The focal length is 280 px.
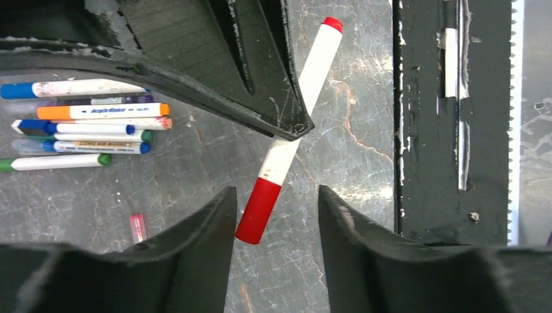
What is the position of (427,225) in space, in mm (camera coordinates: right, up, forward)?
(157, -73, 298)

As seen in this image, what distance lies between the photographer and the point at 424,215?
0.975 feet

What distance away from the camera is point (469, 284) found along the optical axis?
35 mm

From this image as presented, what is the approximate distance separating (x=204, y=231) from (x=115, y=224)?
0.854 feet

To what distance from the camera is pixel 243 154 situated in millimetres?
292

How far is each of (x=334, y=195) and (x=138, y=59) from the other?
91mm

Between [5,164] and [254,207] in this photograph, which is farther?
[5,164]

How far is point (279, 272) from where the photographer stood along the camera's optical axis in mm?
302

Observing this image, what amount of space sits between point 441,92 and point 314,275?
0.234 m

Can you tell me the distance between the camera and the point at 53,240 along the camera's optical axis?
295 millimetres

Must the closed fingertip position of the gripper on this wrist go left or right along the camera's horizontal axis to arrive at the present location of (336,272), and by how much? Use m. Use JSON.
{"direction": "right", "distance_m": 0.022}

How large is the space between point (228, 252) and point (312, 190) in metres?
0.183

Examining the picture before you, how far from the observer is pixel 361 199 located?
0.297 meters

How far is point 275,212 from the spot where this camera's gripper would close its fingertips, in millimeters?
153

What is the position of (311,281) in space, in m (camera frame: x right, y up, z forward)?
(0.034, -0.134, 0.303)

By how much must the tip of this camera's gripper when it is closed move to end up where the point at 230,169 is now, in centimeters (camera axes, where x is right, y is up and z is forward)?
(-5.0, 0.6, 14.3)

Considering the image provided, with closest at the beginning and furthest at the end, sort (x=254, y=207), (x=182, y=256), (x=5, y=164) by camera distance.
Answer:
(x=182, y=256) → (x=254, y=207) → (x=5, y=164)

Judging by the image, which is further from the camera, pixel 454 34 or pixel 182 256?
pixel 454 34

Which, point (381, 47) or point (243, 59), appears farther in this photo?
point (381, 47)

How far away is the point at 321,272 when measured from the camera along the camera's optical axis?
0.302 metres

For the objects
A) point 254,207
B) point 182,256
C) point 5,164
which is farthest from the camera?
point 5,164

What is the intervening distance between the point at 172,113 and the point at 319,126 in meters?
0.152

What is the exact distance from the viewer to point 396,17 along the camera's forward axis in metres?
0.284

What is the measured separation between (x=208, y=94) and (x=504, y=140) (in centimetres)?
32.4

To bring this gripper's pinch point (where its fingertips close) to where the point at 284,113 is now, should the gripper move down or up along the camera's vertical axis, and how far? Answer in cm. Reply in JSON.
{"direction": "up", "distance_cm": 3.8}

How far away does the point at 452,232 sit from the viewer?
29.7 centimetres

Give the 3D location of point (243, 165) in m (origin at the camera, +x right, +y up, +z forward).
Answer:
(-0.039, -0.008, 0.293)
